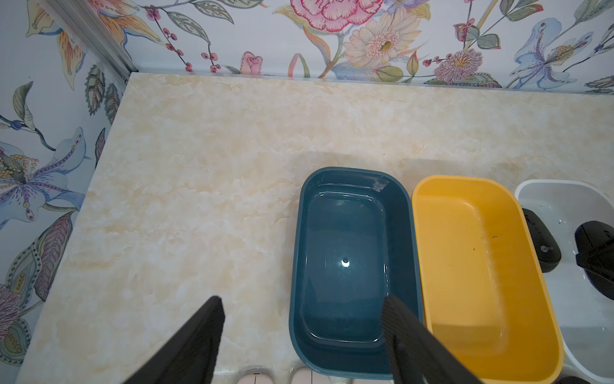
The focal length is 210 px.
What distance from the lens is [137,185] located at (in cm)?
37.3

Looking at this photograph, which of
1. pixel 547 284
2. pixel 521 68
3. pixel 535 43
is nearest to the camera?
pixel 547 284

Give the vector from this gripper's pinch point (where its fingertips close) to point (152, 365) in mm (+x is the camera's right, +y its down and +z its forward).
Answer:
(-43, -3, -35)

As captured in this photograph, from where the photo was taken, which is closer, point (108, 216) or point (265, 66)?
point (108, 216)

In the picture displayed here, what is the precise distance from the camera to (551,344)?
10.09 inches

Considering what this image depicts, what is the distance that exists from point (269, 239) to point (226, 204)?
3.71 inches

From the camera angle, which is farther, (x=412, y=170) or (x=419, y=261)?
(x=412, y=170)

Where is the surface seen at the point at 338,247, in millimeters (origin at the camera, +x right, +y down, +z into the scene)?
(54, 90, 349)

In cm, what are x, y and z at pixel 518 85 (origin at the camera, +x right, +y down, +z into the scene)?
(51.2, -22.8, 51.3)

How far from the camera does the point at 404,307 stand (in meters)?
0.083

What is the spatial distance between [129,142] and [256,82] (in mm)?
267

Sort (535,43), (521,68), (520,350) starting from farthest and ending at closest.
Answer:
(521,68) → (535,43) → (520,350)

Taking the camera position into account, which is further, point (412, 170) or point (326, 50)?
point (326, 50)

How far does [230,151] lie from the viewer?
405 millimetres

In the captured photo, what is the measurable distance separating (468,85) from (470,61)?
0.239 feet

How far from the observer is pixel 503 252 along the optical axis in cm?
32.6

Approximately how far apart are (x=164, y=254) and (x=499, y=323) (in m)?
0.517

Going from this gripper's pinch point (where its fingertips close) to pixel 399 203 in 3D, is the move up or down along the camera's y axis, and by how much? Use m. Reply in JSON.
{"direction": "up", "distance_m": 0.028}

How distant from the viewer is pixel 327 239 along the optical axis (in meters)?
0.352

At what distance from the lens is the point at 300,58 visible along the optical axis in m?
0.459

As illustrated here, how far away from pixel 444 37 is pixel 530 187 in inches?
11.76

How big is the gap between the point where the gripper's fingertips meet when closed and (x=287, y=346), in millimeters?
263

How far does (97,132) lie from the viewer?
16.91 inches

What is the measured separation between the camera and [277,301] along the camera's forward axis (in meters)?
0.322

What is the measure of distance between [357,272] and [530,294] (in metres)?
0.224

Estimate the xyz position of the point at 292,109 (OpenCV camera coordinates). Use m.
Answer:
(-0.025, -0.150, 0.445)

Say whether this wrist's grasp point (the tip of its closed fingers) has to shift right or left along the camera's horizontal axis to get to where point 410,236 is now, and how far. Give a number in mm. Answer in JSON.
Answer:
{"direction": "right", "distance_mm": 148}
